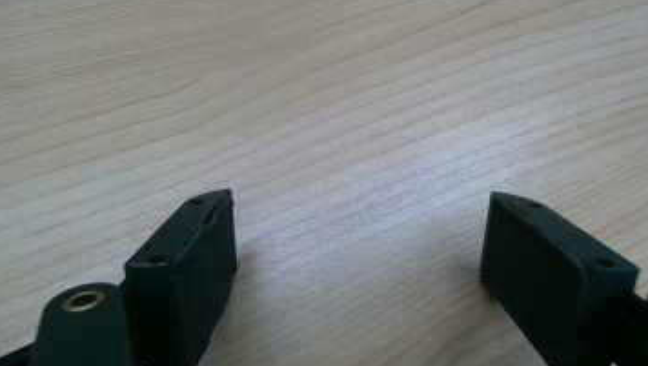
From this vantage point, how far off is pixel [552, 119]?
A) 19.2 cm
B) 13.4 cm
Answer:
B) 13.4 cm
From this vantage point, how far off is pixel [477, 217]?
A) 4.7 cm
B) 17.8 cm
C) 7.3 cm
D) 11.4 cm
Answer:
D) 11.4 cm
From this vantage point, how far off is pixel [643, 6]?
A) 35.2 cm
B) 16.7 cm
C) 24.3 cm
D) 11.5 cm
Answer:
B) 16.7 cm
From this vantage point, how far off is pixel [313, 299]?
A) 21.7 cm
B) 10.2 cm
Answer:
B) 10.2 cm
